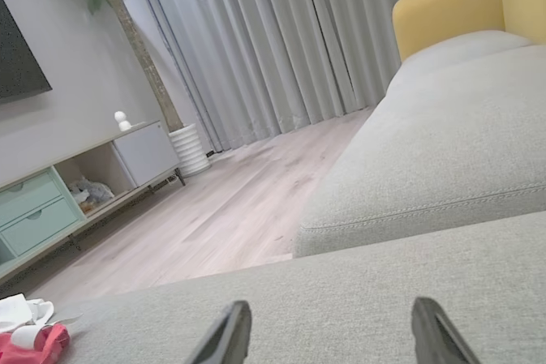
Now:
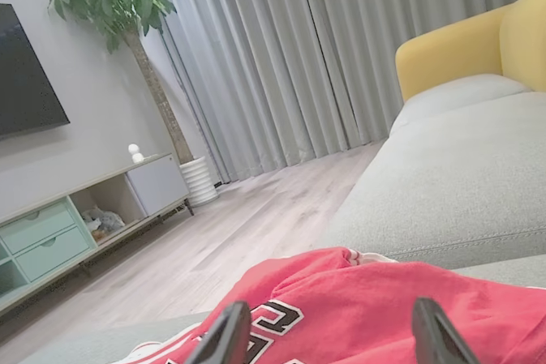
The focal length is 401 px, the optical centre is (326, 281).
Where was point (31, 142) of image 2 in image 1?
[12, 110]
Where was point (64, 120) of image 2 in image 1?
[46, 86]
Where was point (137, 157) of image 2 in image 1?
[124, 125]
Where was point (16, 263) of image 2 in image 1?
[2, 237]
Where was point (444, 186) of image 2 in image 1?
[443, 140]
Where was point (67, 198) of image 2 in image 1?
[52, 168]
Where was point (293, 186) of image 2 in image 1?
[287, 153]
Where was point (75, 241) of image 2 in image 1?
[62, 213]
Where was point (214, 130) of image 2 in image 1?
[204, 96]
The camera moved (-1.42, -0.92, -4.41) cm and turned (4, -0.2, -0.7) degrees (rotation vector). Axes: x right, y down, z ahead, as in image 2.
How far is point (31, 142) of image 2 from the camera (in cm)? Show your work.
Match in image 1: (12, 110)
Lens distortion: too large to triangulate
Depth ≈ 231.9 cm
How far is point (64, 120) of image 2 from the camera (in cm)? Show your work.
Match in image 1: (46, 86)
Lens distortion: too large to triangulate
Depth ≈ 243.9 cm
